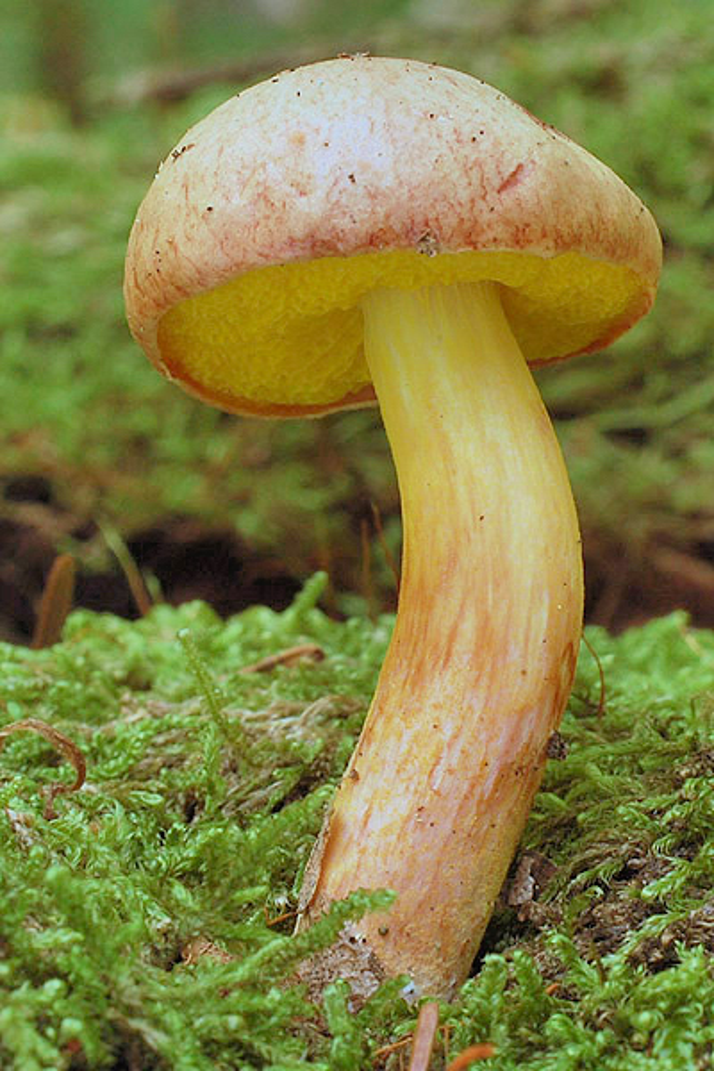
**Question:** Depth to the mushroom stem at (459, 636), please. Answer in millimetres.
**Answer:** 150 mm from the camera.

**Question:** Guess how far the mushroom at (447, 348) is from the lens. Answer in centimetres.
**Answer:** Estimated at 15.4 cm.

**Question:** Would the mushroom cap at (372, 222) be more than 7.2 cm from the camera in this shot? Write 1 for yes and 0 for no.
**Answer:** 1

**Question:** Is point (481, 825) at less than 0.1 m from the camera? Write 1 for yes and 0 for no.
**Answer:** 0

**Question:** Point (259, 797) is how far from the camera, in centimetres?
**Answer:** I'd estimate 16.7 cm.

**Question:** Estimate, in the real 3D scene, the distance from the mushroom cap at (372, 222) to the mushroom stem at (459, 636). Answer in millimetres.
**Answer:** Best guess: 43 mm.

